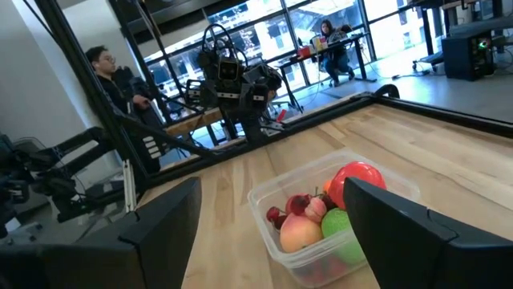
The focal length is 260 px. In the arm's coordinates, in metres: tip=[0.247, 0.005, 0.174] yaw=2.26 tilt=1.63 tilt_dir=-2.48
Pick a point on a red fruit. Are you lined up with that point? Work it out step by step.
Red fruit: pixel (273, 213)
Going straight down, the gripper lands: below the picture
Offset right in the picture: about -0.039 m
Offset up in the picture: about 0.231 m
Picture right, in the arm's axes = (cos(yaw), sin(yaw)) = (cos(2.26), sin(2.26)) = (-0.636, 0.772)
Picture up, in the arm's axes = (-sin(yaw), cos(yaw)) = (-0.772, -0.636)
Move = offset right * picture right + offset up * picture up = -0.039 * (-0.636, 0.772) + 0.231 * (-0.772, -0.636) = (-0.154, -0.177) m
Goal = tip + move = (0.247, 0.005) + (-0.154, -0.177) = (0.093, -0.172) m
Distance to move = sqrt((-0.154)^2 + (-0.177)^2) = 0.235 m
Lined up (within 0.02 m)? 0.235 >= 0.02, so no
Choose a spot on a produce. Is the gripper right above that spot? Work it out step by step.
Produce: pixel (300, 232)
Going straight down, the gripper lands: below the picture
Offset right in the picture: about -0.009 m
Offset up in the picture: about 0.163 m
Picture right, in the arm's axes = (cos(yaw), sin(yaw)) = (cos(2.26), sin(2.26)) = (-0.636, 0.772)
Picture up, in the arm's axes = (-sin(yaw), cos(yaw)) = (-0.772, -0.636)
Move = offset right * picture right + offset up * picture up = -0.009 * (-0.636, 0.772) + 0.163 * (-0.772, -0.636) = (-0.120, -0.111) m
Goal = tip + move = (0.247, 0.005) + (-0.120, -0.111) = (0.127, -0.106) m
Distance to move = sqrt((-0.120)^2 + (-0.111)^2) = 0.163 m
Lined up (within 0.02 m)? 0.163 >= 0.02, so no
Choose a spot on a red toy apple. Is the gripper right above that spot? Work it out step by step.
Red toy apple: pixel (358, 169)
Going straight down, the gripper lands: below the picture
Offset right in the picture: about 0.079 m
Offset up in the picture: about 0.180 m
Picture right, in the arm's axes = (cos(yaw), sin(yaw)) = (cos(2.26), sin(2.26)) = (-0.636, 0.772)
Picture up, in the arm's axes = (-sin(yaw), cos(yaw)) = (-0.772, -0.636)
Move = offset right * picture right + offset up * picture up = 0.079 * (-0.636, 0.772) + 0.180 * (-0.772, -0.636) = (-0.189, -0.053) m
Goal = tip + move = (0.247, 0.005) + (-0.189, -0.053) = (0.058, -0.048) m
Distance to move = sqrt((-0.189)^2 + (-0.053)^2) = 0.196 m
Lined up (within 0.02 m)? 0.196 >= 0.02, so no
